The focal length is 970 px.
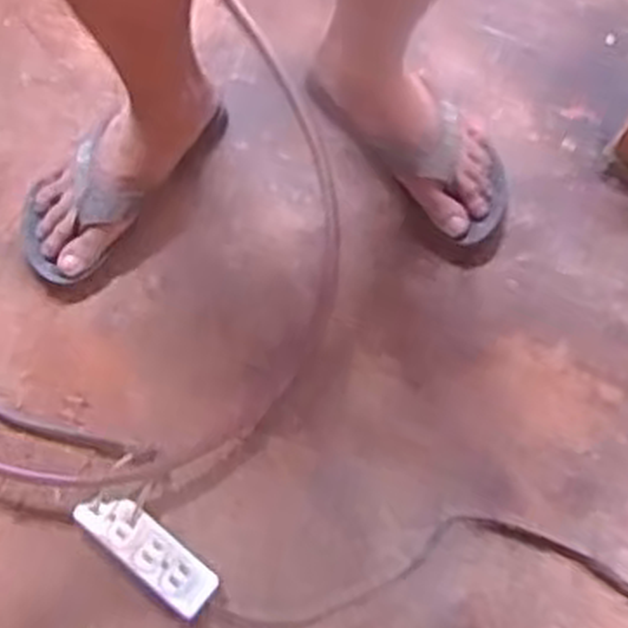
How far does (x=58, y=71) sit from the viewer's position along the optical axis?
40.10 inches

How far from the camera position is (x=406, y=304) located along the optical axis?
0.962 meters

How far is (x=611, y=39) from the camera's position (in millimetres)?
1047

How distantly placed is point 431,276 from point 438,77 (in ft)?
0.707

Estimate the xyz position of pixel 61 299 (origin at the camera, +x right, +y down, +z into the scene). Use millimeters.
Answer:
(-249, -15, 942)

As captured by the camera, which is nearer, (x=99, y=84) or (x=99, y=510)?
(x=99, y=510)

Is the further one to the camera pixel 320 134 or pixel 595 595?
pixel 320 134

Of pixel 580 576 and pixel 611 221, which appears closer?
pixel 580 576

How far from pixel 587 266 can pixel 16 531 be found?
0.604 m

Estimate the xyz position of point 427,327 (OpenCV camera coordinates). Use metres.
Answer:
(0.110, 0.012, 0.957)

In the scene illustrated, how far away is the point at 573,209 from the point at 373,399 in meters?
0.287

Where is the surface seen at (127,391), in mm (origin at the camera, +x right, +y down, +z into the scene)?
(-177, 73, 911)

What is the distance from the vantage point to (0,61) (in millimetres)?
1013

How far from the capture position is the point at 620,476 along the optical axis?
923 mm

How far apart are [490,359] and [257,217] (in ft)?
0.880

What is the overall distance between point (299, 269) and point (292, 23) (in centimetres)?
29.1

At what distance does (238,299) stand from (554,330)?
308 millimetres

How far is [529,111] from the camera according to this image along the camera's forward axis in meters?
1.021

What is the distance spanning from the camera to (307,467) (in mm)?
904

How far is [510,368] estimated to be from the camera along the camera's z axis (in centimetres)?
94.7

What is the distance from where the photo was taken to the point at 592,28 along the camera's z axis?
105.6 centimetres
